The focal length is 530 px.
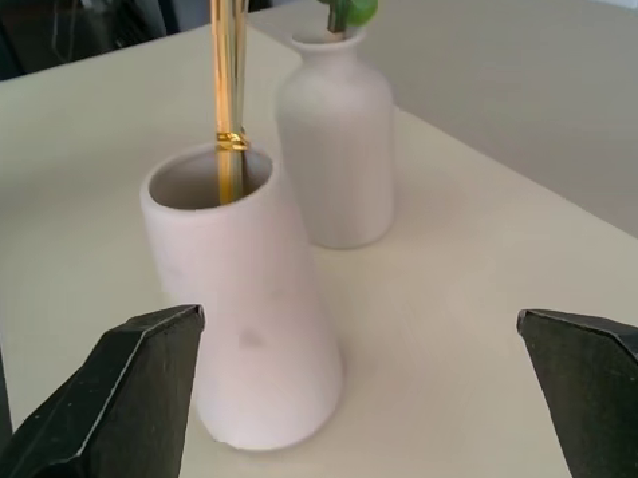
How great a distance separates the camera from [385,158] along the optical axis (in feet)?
1.14

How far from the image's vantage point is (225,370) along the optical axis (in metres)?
0.22

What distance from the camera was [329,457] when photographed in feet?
0.82

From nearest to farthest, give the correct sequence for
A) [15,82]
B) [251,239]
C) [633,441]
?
[633,441] → [251,239] → [15,82]

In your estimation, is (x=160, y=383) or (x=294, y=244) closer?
(x=160, y=383)

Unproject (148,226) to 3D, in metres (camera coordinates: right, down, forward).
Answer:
(-0.066, -0.005, 0.205)

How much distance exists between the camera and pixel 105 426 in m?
0.06

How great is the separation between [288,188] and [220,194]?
34 mm

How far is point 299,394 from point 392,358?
0.08 m

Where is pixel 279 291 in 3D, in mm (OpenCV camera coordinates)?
(-16, 21, 212)

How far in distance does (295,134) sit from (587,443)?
283 millimetres

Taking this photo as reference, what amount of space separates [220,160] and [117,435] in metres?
0.17

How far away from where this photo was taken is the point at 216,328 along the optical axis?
20.9cm

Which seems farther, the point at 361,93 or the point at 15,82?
the point at 15,82

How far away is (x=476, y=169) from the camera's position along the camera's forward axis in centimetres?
44.5

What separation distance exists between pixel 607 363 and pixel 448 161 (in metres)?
0.40

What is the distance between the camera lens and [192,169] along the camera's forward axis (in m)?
0.22

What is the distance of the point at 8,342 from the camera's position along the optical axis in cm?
34.3

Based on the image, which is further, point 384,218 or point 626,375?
point 384,218

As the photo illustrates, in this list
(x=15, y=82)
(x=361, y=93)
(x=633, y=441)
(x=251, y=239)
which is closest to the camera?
(x=633, y=441)

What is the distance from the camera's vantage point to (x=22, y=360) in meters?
0.33

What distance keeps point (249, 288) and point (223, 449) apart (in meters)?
0.10

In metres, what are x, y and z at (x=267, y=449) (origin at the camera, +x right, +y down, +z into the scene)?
(-0.024, 0.099, 0.243)
